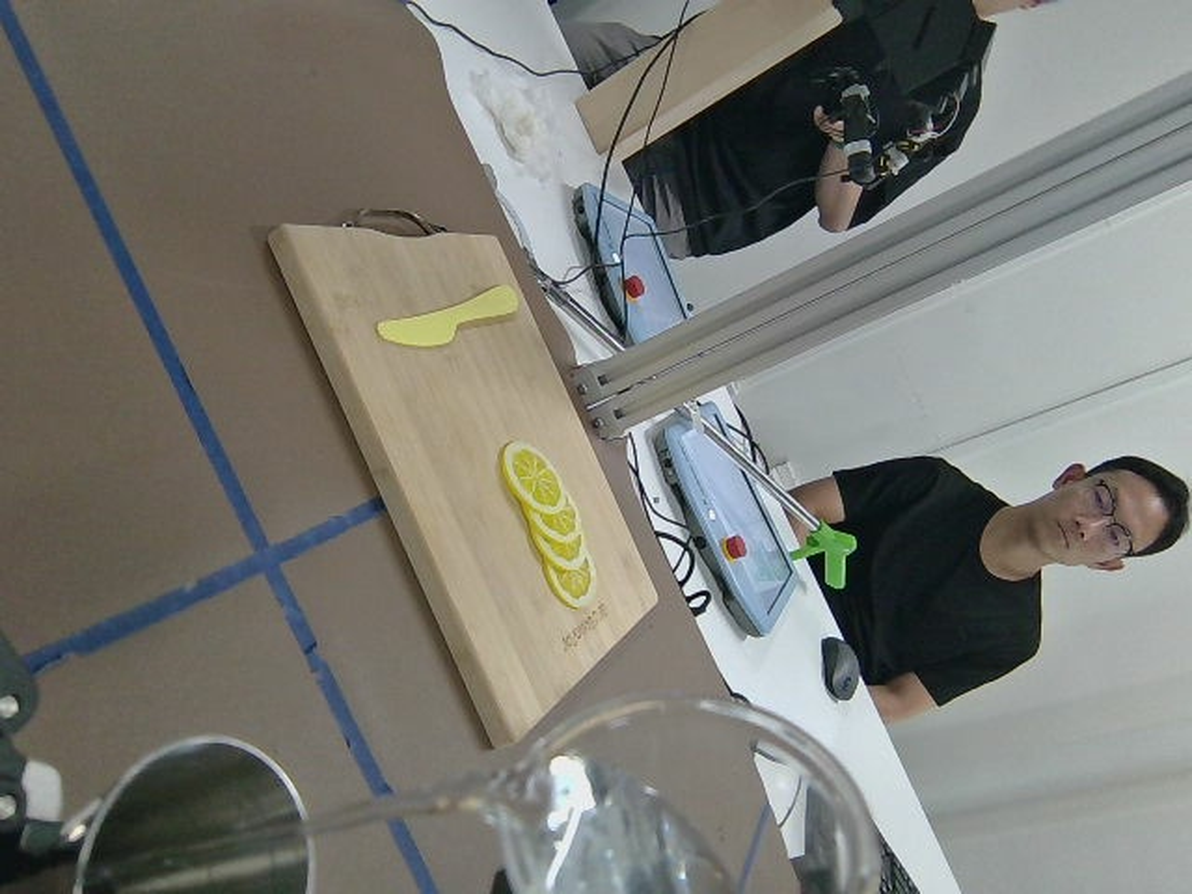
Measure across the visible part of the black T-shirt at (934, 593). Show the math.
Physical size ~ 45.5 cm
Endpoints: (875, 466), (977, 683)
Size in pixels = sqrt((977 - 875)**2 + (683 - 466)**2) = 240 px
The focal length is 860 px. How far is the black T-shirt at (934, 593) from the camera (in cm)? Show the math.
Depth = focal length * physical size / size in pixels = 860 * 45.5 / 240 = 163.0 cm
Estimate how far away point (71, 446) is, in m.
0.363
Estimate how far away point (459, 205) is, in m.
0.711
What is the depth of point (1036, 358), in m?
2.345
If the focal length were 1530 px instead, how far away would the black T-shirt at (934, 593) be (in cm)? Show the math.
Depth = focal length * physical size / size in pixels = 1530 * 45.5 / 240 = 290.1 cm
